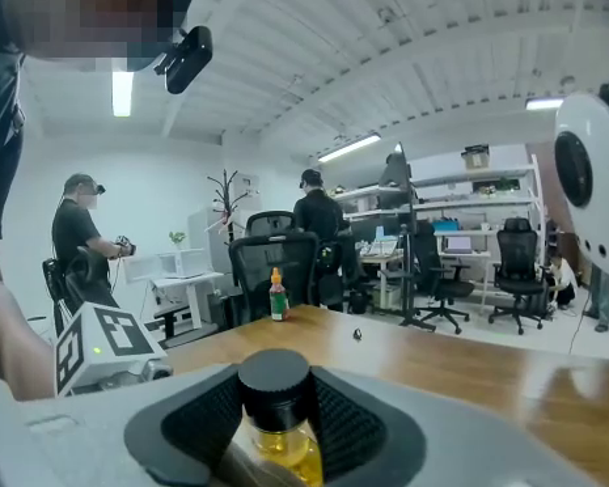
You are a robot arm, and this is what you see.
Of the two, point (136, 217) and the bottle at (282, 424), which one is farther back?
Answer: point (136, 217)
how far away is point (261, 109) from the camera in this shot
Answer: 266 centimeters
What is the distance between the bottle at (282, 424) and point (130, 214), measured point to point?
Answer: 305 centimeters
